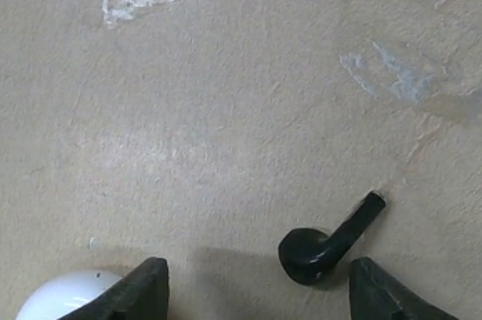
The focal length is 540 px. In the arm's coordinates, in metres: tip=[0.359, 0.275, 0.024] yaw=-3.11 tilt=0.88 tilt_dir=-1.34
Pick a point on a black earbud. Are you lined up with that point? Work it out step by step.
Black earbud: pixel (311, 253)
Spot straight below the gripper: (267, 265)
Offset right in the picture: about 0.013 m
Offset up in the picture: about 0.004 m
Picture right, in the arm's axes = (cos(yaw), sin(yaw)) = (cos(-3.11), sin(-3.11)) = (-1.000, -0.032)
Picture up, in the arm's axes = (-sin(yaw), cos(yaw)) = (0.032, -1.000)
Move = offset right * picture right + offset up * picture up = 0.013 * (-1.000, -0.032) + 0.004 * (0.032, -1.000) = (-0.013, -0.004) m
Goal = tip + move = (0.359, 0.275) + (-0.013, -0.004) = (0.346, 0.271) m
Length of the move = sqrt((-0.013)^2 + (-0.004)^2) = 0.014 m
Lined up (within 0.02 m)? 0.014 < 0.02, so yes
